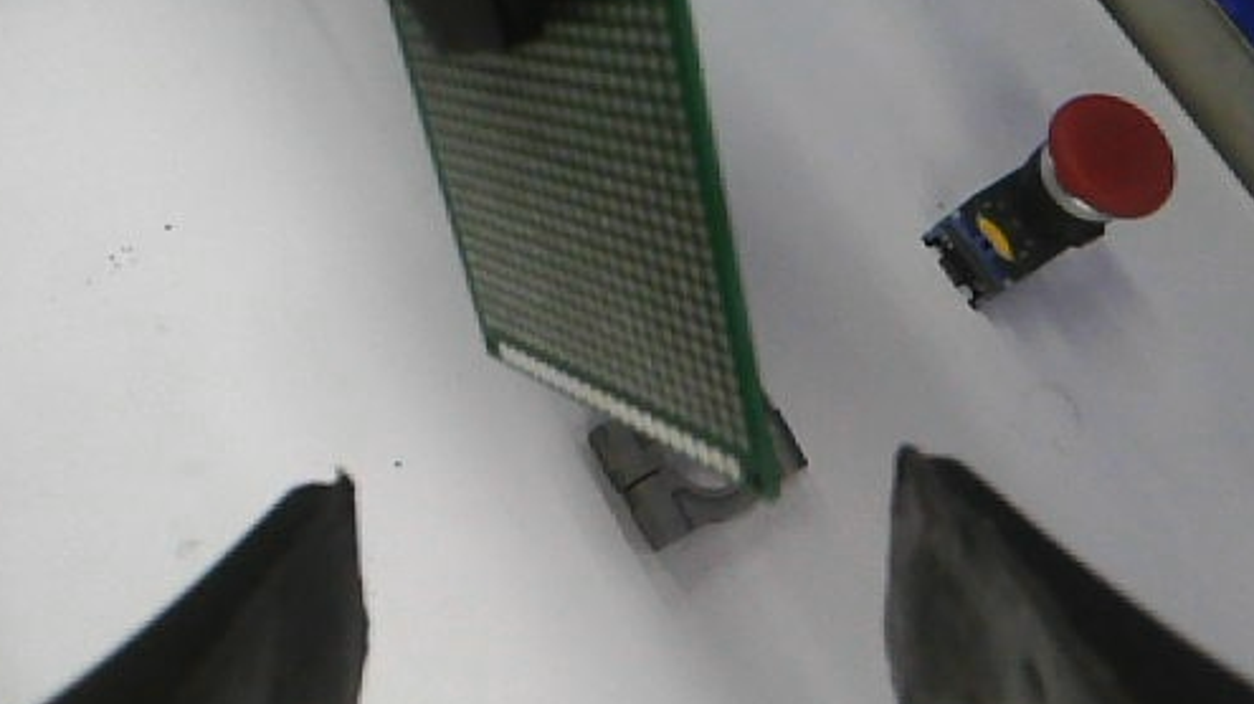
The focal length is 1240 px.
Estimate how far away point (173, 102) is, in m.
0.366
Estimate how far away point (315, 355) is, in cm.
34.6
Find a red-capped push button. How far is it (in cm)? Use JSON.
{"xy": [1108, 148], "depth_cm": 35.0}
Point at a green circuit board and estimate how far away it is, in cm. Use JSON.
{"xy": [573, 150], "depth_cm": 14.3}
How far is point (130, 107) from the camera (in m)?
0.362
